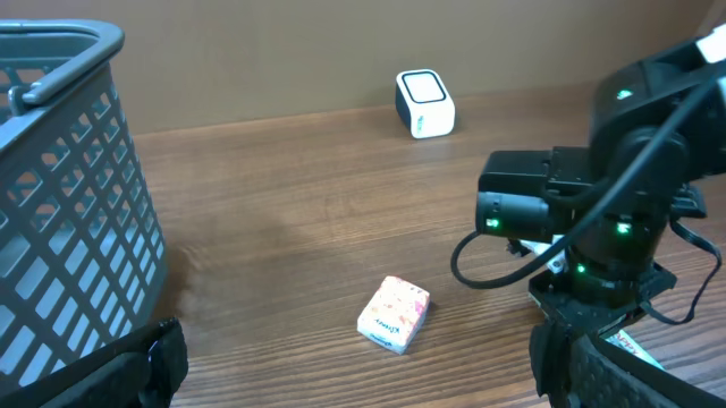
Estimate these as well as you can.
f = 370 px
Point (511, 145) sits 69.1 cm from the camera.
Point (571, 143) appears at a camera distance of 69.9 cm.
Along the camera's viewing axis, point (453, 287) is 45.3 cm out.
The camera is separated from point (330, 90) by 76.5 cm.
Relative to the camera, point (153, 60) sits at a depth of 64.9 cm.
